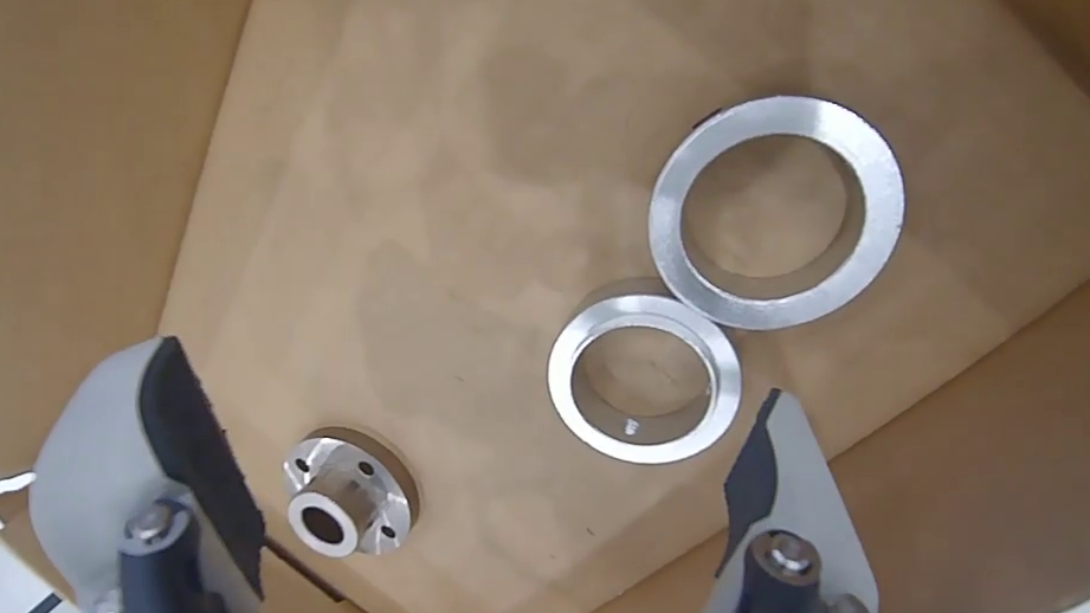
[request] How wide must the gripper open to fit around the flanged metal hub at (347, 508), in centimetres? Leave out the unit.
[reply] 4.5
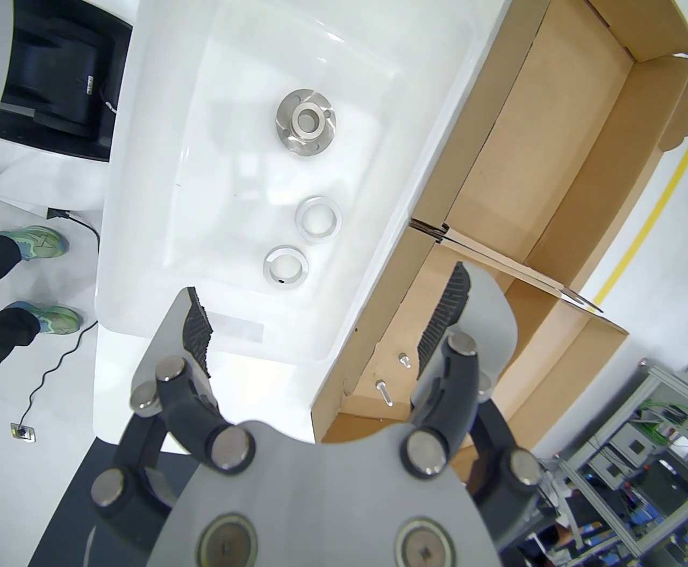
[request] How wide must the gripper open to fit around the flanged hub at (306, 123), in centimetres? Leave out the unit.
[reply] 5.5
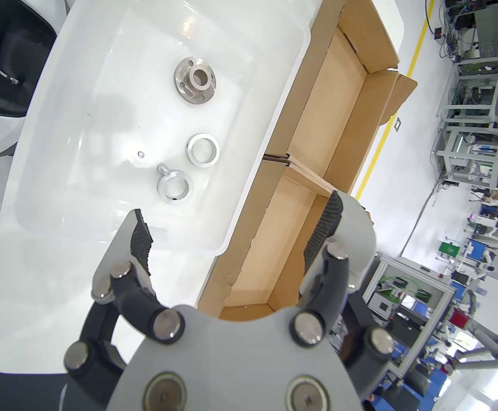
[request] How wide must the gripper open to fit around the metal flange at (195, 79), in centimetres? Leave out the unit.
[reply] 5.2
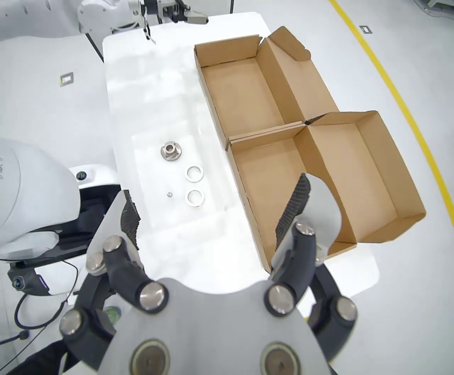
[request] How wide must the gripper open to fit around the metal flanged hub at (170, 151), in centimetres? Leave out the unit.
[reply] 5.6
